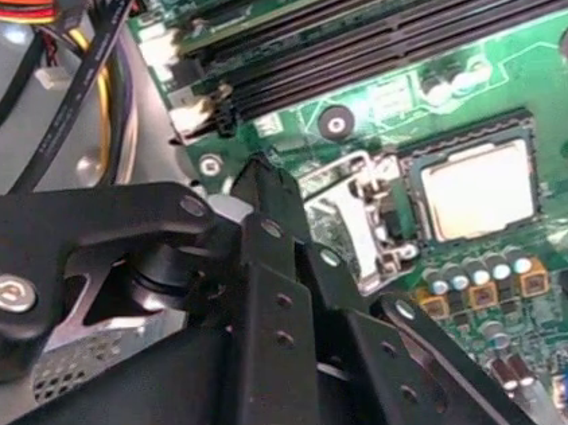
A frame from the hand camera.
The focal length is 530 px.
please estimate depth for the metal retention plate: 19.1 centimetres.
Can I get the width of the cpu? 3.5 centimetres.
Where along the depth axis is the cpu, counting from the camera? 17.9 centimetres.
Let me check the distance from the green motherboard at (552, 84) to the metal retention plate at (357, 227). 7.6 centimetres.
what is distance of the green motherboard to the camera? 16.6 centimetres.
